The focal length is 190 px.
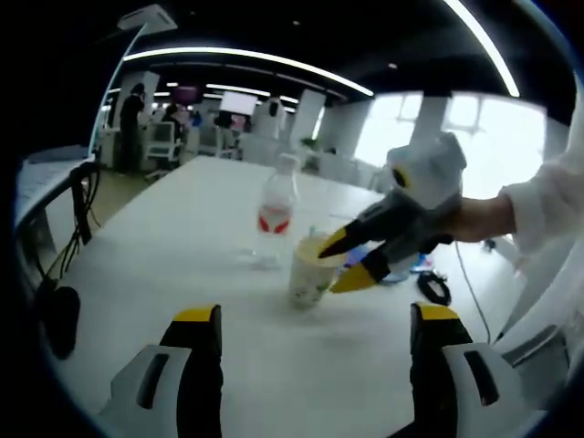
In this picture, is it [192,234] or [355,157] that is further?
[355,157]

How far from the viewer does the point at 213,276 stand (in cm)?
24.8

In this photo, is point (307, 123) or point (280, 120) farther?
point (307, 123)

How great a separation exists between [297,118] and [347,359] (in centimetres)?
578.5

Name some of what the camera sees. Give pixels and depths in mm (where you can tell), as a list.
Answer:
- water bottle (276, 212)
- paper cup (310, 271): 222 mm
- white table (164, 237): 274 mm

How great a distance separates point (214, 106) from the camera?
4362 mm

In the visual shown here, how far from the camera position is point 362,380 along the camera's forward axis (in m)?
0.162

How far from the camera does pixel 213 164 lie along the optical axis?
803 mm

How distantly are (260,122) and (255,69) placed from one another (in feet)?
9.563

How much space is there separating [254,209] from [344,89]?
5.402 meters

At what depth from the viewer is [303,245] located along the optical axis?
0.254 m

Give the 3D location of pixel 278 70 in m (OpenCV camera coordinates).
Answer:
(-0.832, -3.978, 3.804)

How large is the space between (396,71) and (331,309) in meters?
4.211

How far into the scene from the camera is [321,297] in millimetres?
279

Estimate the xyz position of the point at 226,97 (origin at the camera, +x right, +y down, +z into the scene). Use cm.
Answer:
(-140.9, -213.1, 250.8)

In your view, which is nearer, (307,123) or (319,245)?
(319,245)

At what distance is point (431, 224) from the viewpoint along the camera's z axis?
0.565 feet

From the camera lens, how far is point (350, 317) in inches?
10.10
